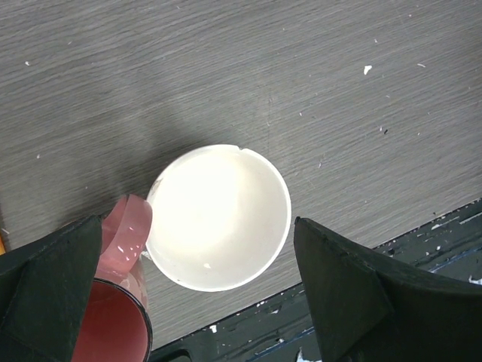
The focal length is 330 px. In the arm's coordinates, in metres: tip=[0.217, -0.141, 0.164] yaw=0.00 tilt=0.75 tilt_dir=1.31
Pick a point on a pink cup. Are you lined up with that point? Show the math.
Pink cup: at (113, 332)
Spot straight below the gripper: (166, 186)
Offset right in the picture ≈ -0.043 m
Offset up in the picture ≈ -0.106 m
Picture right, in the arm's axes = (cos(yaw), sin(yaw)) = (cos(0.00), sin(0.00)) = (1.000, 0.000)
Picture up, in the arm's axes = (-sin(yaw), cos(yaw)) = (0.000, 1.000)
Move = offset right * picture right + offset up * picture up = -0.043 * (1.000, 0.000) + (-0.106) * (0.000, 1.000) = (-0.043, -0.106) m
New position = tip + move = (0.217, -0.141) + (-0.043, -0.106) = (0.174, -0.247) m
Length of the move = sqrt((-0.043)^2 + (-0.106)^2) = 0.114 m
Lined up (within 0.02 m)? 0.114 >= 0.02, so no
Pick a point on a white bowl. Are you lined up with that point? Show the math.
White bowl: at (218, 217)
Spot straight below the gripper: (166, 186)
Offset right in the picture ≈ 0.053 m
Offset up in the picture ≈ -0.037 m
Picture right, in the arm's axes = (cos(yaw), sin(yaw)) = (cos(0.00), sin(0.00)) = (1.000, 0.000)
Picture up, in the arm's axes = (-sin(yaw), cos(yaw)) = (0.000, 1.000)
Move = offset right * picture right + offset up * picture up = 0.053 * (1.000, 0.000) + (-0.037) * (0.000, 1.000) = (0.053, -0.037) m
New position = tip + move = (0.217, -0.141) + (0.053, -0.037) = (0.270, -0.178) m
Length of the move = sqrt(0.053^2 + (-0.037)^2) = 0.065 m
Lined up (within 0.02 m)? 0.065 >= 0.02, so no
